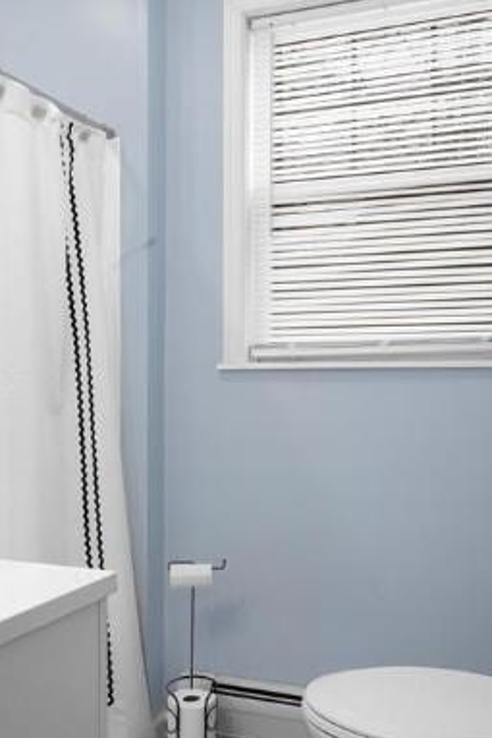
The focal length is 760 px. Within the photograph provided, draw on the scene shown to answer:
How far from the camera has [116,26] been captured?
2398mm

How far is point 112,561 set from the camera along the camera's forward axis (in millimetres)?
2215

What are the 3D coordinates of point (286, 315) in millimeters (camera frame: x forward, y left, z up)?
(2338, -128, 163)

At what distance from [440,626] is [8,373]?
1336 millimetres

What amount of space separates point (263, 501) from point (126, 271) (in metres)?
0.82

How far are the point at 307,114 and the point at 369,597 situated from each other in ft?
4.74

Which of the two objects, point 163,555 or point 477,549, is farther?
point 163,555

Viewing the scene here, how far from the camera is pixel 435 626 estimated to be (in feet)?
6.82

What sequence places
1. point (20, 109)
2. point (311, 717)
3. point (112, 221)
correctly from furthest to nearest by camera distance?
1. point (112, 221)
2. point (20, 109)
3. point (311, 717)

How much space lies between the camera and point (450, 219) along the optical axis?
84.4 inches

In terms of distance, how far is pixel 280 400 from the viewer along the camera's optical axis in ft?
7.48

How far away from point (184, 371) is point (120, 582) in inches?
25.9

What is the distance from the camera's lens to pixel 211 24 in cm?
240

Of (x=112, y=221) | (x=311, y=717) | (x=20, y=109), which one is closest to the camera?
(x=311, y=717)

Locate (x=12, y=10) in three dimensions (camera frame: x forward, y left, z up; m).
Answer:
(2.57, 0.77, 1.19)

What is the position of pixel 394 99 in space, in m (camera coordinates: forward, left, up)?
(2.21, -0.44, 0.79)

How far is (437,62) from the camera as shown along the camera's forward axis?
2.16m

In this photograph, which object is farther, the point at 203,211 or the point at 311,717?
the point at 203,211

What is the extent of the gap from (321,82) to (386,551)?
1.41 m

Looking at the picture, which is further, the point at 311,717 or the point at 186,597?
the point at 186,597

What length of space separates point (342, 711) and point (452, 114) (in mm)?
1596

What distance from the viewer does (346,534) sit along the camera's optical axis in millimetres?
2189

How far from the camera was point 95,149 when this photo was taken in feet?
7.59
